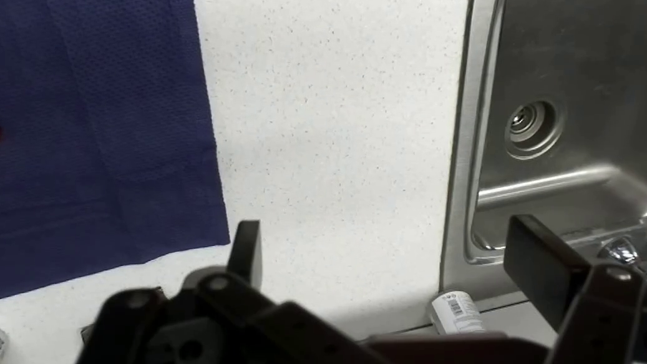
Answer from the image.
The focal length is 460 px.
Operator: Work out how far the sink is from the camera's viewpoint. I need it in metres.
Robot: 0.593 m
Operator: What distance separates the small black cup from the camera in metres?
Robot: I don't see the small black cup anywhere in the frame.
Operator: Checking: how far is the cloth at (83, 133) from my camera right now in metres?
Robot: 0.462 m
